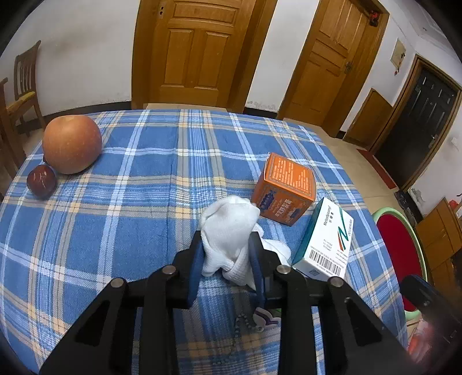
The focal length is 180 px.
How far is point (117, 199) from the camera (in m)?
0.144
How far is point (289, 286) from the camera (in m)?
0.064
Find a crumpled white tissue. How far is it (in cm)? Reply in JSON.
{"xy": [231, 231], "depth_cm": 10.6}
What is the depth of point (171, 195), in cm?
16.1
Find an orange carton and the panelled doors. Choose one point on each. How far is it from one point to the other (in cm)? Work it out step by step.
Orange carton: pixel (284, 187), depth ≈ 13.8 cm
Panelled doors: pixel (196, 49), depth ≈ 114.0 cm
Gap across the image ≈ 124.6 cm
Depth gap = 114.0 - 13.8 = 100.2 cm
Straight-line distance = sqrt(gap across the image^2 + depth gap^2) = sqrt(124.6^2 + 100.2^2) = 159.9 cm
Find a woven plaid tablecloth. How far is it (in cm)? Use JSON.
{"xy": [115, 216], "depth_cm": 13.2}
